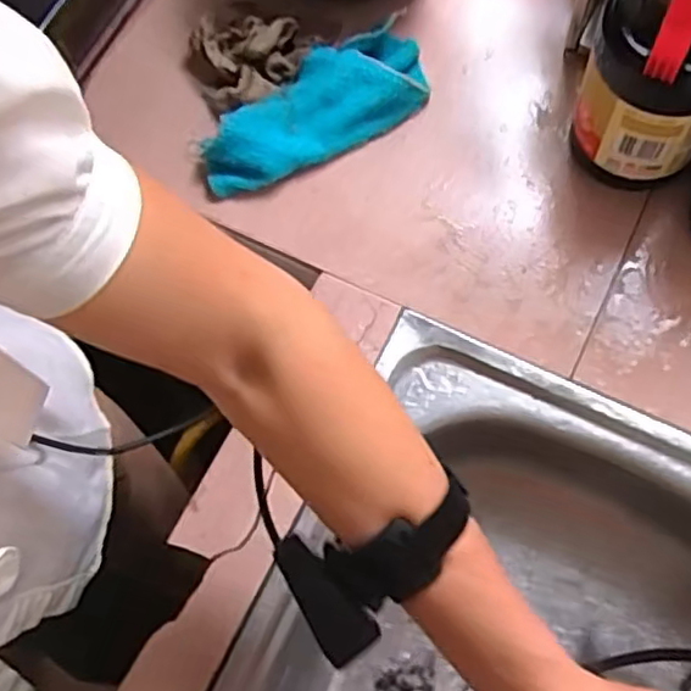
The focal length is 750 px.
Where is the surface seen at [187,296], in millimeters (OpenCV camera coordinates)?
(-66, -21, 317)

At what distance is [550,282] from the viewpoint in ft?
1.921

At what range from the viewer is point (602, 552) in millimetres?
609

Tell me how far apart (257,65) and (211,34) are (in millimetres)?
57

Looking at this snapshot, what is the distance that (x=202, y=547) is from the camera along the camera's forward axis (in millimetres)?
558

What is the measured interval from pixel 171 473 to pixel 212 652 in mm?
331

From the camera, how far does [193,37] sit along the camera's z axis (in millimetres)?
672

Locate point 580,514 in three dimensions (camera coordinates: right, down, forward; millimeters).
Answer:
(198, 142, 617)

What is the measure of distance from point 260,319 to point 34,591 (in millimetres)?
294

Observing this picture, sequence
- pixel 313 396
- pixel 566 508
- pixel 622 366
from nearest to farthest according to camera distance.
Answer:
1. pixel 313 396
2. pixel 622 366
3. pixel 566 508

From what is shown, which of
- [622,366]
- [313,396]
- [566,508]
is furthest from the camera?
[566,508]

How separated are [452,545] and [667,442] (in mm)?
261

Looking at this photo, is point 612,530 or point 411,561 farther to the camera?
point 612,530

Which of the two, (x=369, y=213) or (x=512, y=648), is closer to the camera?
(x=512, y=648)

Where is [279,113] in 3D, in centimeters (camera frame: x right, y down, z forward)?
(-5.5, -19.7, 63.5)

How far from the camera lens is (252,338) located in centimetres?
33.6

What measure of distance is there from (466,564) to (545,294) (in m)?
0.283

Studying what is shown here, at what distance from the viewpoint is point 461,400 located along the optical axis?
1.907ft

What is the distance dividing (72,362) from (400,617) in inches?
13.58

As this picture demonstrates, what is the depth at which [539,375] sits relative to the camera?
1.860 feet

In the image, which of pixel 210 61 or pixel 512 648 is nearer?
pixel 512 648

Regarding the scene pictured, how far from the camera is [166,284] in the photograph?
0.311 metres

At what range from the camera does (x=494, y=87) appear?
0.659 m
